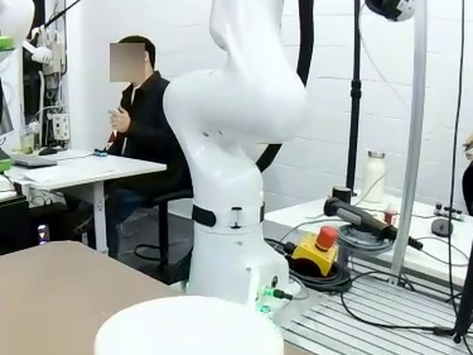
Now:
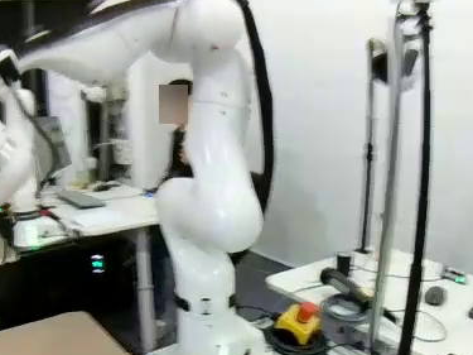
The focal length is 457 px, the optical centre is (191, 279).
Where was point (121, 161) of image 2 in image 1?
[60, 136]
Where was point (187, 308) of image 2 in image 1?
[211, 222]
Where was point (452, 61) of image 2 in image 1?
[412, 19]
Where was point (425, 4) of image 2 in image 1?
out of view
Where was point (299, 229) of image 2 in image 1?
hidden
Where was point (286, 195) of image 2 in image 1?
hidden
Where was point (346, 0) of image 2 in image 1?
out of view
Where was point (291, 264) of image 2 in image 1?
hidden
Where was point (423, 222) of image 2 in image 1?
out of view
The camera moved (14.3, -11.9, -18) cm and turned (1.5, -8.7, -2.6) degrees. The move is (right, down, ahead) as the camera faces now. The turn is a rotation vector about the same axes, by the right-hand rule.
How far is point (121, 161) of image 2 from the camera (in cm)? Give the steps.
Same point in image 1: (60, 136)
Lens distortion: too large to triangulate
Estimated depth ≈ 500.2 cm
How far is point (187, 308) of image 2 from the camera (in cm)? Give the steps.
Same point in image 1: (211, 222)
Lens distortion: small
With the camera's turn undone = (211, 222) rotated by (-1.5, 8.7, 2.6) degrees = (284, 236)
Disparity in x = 284 - 187 = 97 px
Pixels from centre = 284 - 191 = 93 px
Depth = (focal length * move right - pixels from centre * move ahead) / disparity = (457 * 14.3 - 93 * (-18)) / 97 = (6535.1 - (-1674)) / 97 = 8209.1 / 97 = 84.6 cm
